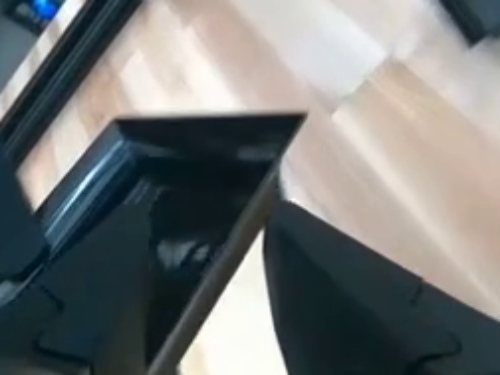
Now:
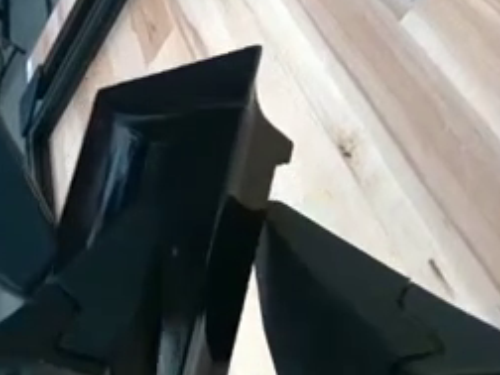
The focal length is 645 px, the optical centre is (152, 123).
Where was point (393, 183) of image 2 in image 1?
hidden
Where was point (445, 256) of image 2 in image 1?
hidden
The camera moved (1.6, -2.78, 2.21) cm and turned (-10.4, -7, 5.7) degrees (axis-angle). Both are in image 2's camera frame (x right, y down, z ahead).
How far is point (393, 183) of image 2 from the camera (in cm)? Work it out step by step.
Match in image 1: hidden, so can't triangulate
Depth by eye ≈ 27.6 cm
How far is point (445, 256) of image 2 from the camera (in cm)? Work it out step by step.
Match in image 1: hidden, so can't triangulate
Depth by eye ≈ 24.5 cm
